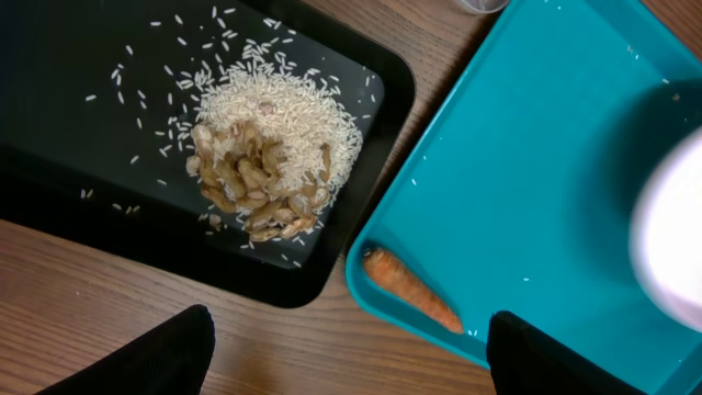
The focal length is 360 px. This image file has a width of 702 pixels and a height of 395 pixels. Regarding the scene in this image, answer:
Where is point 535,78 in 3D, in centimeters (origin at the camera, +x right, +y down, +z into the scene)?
(14.0, -9.2, 26.9)

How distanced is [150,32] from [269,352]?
258mm

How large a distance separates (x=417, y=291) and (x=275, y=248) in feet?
0.38

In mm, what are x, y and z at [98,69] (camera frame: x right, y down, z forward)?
(-162, -83, 225)

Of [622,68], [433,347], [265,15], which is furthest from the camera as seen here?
[433,347]

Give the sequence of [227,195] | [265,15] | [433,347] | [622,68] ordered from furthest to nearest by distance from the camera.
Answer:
[433,347], [622,68], [227,195], [265,15]

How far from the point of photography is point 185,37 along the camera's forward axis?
22.7 centimetres

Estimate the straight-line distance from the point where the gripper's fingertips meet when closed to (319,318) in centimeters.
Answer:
22.2

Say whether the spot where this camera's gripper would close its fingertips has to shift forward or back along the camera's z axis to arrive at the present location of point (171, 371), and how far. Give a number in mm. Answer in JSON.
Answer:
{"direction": "back", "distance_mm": 21}

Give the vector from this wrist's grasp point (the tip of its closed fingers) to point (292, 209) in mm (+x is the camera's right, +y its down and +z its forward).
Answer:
(-42, -26, 166)

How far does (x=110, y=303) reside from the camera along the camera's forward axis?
0.27 metres

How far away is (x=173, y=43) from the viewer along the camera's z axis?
0.744 feet

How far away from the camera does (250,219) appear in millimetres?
264

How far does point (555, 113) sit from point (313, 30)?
0.648ft

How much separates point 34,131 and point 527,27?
0.35 metres

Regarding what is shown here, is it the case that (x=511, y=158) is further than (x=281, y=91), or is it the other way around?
(x=511, y=158)

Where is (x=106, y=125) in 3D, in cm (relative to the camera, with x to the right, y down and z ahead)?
(-16.3, -4.9, 23.5)

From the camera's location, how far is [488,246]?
305 mm

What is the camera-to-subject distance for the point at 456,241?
30.0cm

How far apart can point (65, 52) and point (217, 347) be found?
239 millimetres

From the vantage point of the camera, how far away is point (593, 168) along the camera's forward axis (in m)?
0.30

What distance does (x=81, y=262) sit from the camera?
0.26 metres

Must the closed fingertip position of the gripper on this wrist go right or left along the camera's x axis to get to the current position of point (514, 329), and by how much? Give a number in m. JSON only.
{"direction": "right", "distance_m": 0.039}

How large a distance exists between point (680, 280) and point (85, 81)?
1.540ft

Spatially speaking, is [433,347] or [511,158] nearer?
[511,158]

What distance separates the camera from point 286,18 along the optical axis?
227mm

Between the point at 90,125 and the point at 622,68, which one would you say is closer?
the point at 90,125
